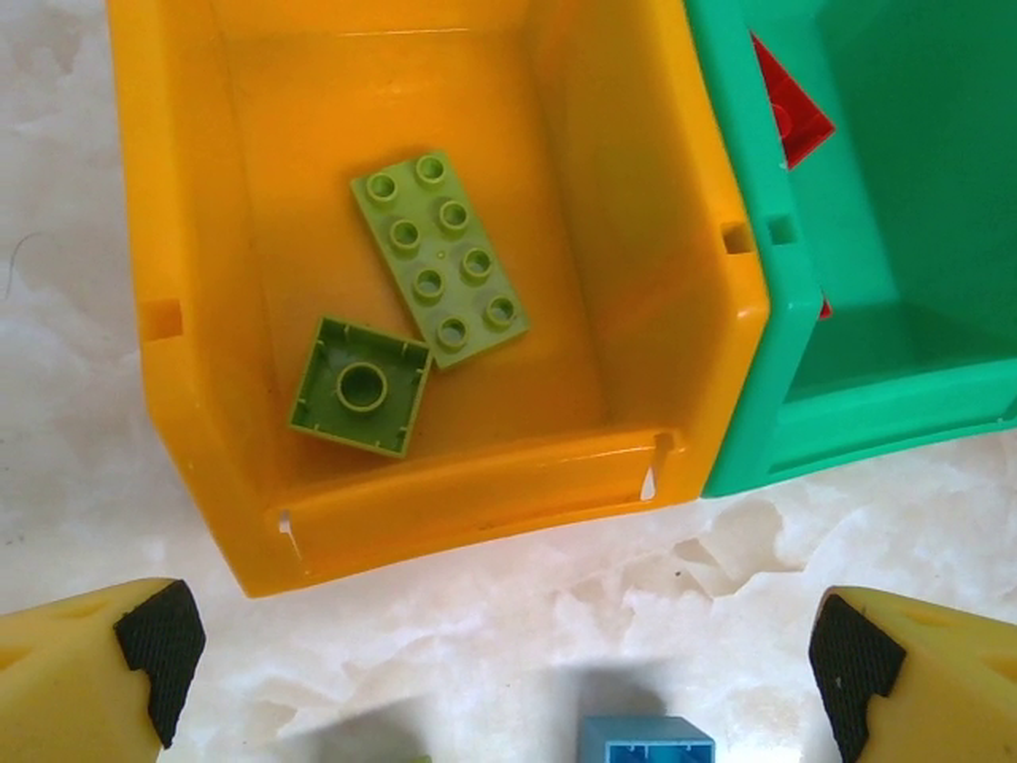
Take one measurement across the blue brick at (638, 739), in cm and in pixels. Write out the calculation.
Real size: about 3.7 cm
Edge pixels: (577, 739), (711, 739)
Size in pixels = 711 - 577 = 134 px
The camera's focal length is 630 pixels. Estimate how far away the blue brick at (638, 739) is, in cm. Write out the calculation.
Depth = focal length * real size / size in pixels = 630 * 3.7 / 134 = 17.4 cm
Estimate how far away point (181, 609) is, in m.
0.090
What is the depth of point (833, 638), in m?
0.089
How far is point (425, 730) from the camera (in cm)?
17.7
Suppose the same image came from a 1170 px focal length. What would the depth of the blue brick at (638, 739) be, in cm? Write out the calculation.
Depth = focal length * real size / size in pixels = 1170 * 3.7 / 134 = 32.3 cm
